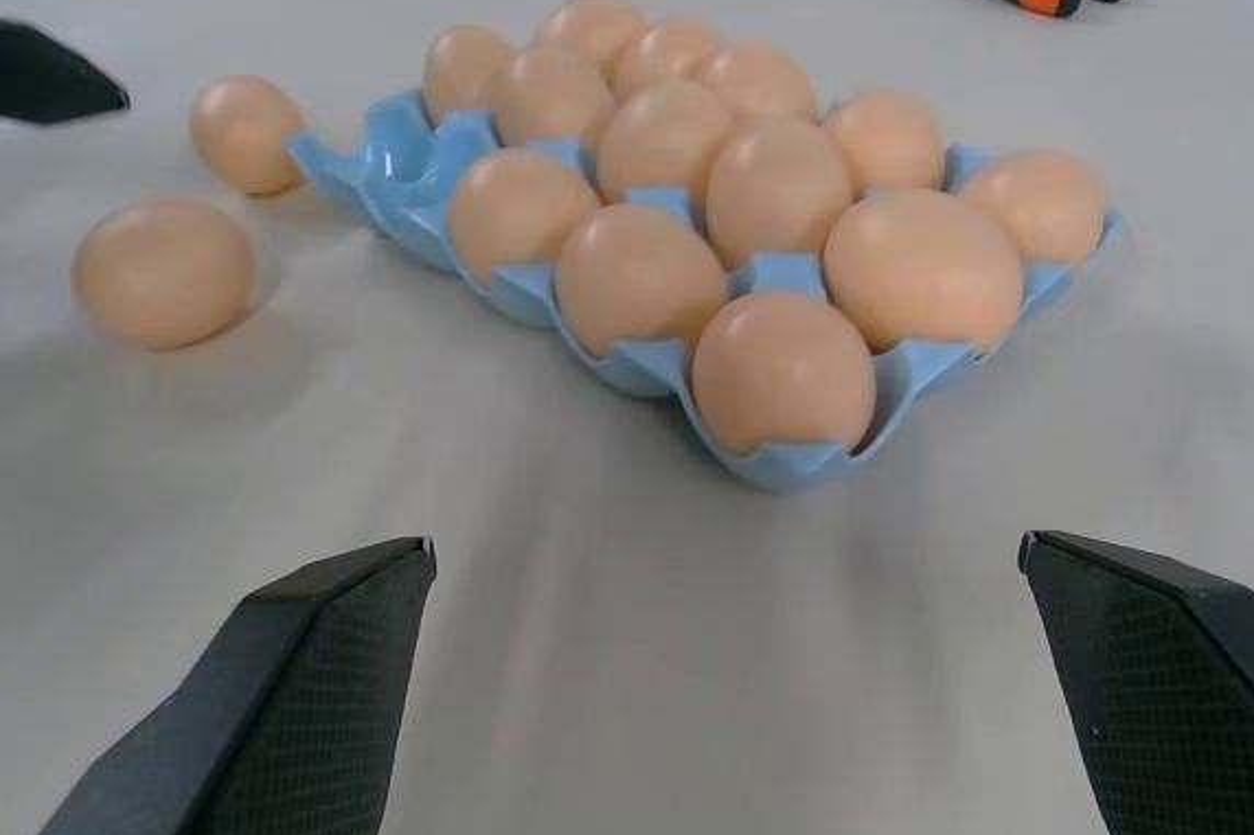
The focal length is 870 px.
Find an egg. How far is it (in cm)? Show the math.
Location: (917, 264)
Edge pixels: (825, 268), (1022, 272)
Size in the image = √((1022 - 825)² + (272 - 268)²) = 197 px
Actual size ≈ 4.7 cm
Distance = focal length · actual size / size in the image = 870 · 4.7 / 197 = 20.8 cm
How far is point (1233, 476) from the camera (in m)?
0.212
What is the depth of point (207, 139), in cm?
30.4
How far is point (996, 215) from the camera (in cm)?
22.9
